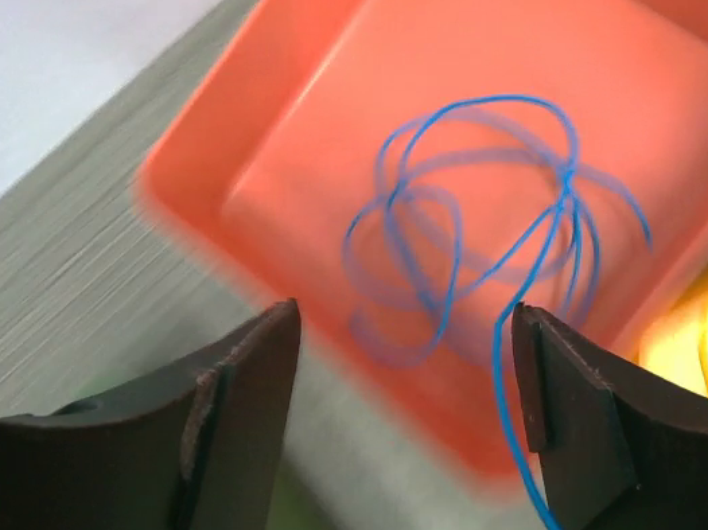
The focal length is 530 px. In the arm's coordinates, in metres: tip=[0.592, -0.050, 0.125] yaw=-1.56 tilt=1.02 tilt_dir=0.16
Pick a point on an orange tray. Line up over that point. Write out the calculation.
Orange tray: pixel (658, 84)
Where the gripper would land: (458, 324)
Error right in the image: about 0.089 m
Error up in the image: about 0.106 m
Image right, in the arm's axes = (cos(yaw), sin(yaw)) = (cos(-1.56), sin(-1.56)) = (0.011, -1.000)
Image up, in the arm's axes = (-sin(yaw), cos(yaw)) = (1.000, 0.011)
Move = error right * image right + error up * image up = 0.089 * (0.011, -1.000) + 0.106 * (1.000, 0.011) = (0.107, -0.088) m
Goal = tip + move = (0.592, -0.050) + (0.107, -0.088) = (0.699, -0.138) m
Length of the move = sqrt(0.107^2 + (-0.088)^2) = 0.139 m
Lined up before moving (within 0.02 m)? 0.139 >= 0.02, so no
